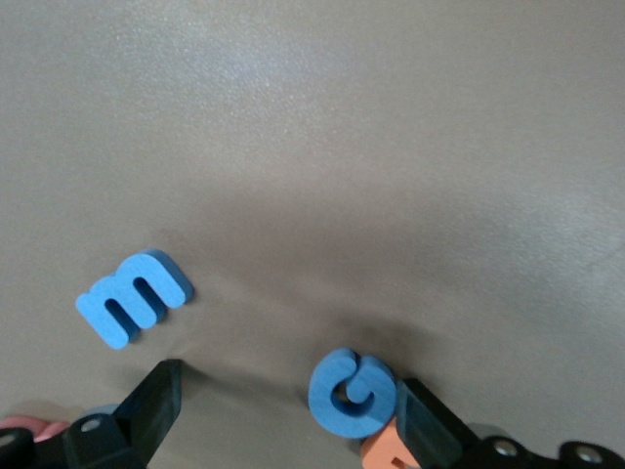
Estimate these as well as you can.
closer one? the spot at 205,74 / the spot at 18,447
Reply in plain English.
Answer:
Of the spot at 205,74 and the spot at 18,447, nearest the camera position is the spot at 18,447.
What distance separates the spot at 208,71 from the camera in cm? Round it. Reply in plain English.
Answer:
The z-distance from the camera to the spot at 208,71 is 12 centimetres.
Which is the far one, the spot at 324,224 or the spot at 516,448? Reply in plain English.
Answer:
Of the spot at 324,224 and the spot at 516,448, the camera is farther from the spot at 324,224.
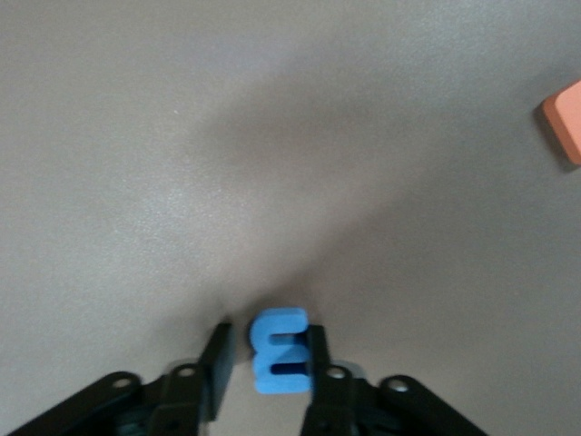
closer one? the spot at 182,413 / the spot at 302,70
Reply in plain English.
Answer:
Of the spot at 182,413 and the spot at 302,70, nearest the camera position is the spot at 182,413.
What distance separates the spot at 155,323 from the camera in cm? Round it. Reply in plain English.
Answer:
The z-distance from the camera to the spot at 155,323 is 16 centimetres.
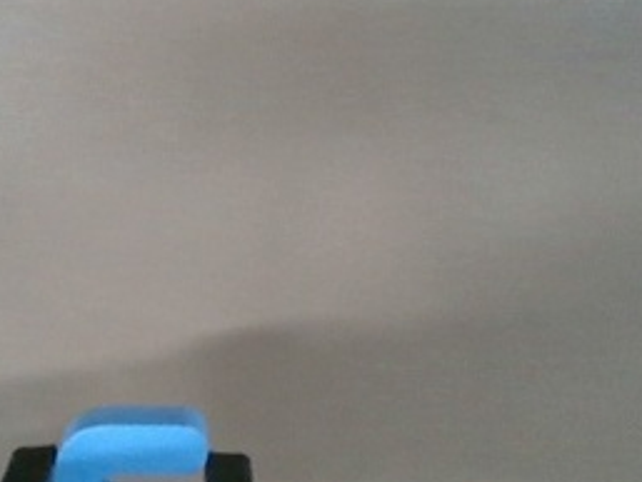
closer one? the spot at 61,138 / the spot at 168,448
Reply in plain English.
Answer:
Of the spot at 61,138 and the spot at 168,448, nearest the camera position is the spot at 168,448.
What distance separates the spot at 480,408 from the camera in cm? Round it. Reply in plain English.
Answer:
The z-distance from the camera to the spot at 480,408 is 21 centimetres.
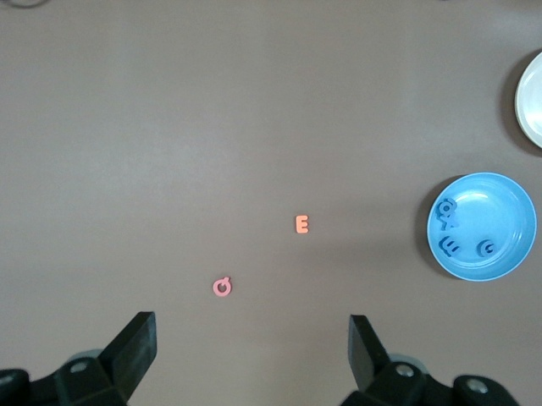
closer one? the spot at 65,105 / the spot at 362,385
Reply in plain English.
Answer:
Of the spot at 65,105 and the spot at 362,385, nearest the camera position is the spot at 362,385.
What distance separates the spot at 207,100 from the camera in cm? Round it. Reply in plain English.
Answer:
The z-distance from the camera to the spot at 207,100 is 59 centimetres.
